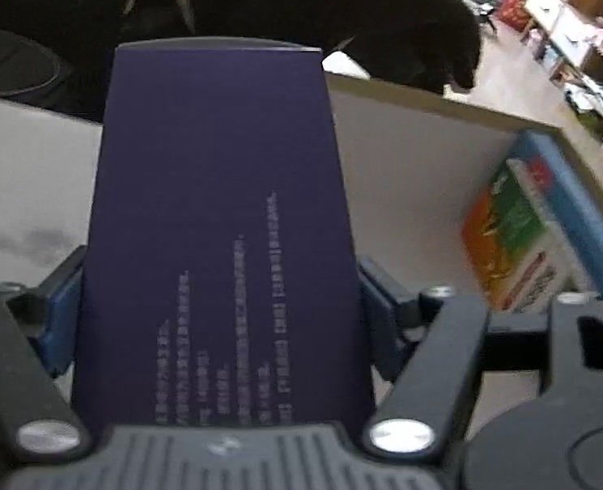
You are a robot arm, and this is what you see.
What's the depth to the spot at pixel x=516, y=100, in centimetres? about 258.2 centimetres
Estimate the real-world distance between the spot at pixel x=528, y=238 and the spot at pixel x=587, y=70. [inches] about 104.3 inches
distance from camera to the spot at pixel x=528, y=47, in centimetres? about 311.0 centimetres
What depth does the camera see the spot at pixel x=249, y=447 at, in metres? about 0.065 metres
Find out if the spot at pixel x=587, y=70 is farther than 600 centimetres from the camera no
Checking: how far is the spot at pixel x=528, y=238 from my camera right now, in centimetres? about 40.1 centimetres
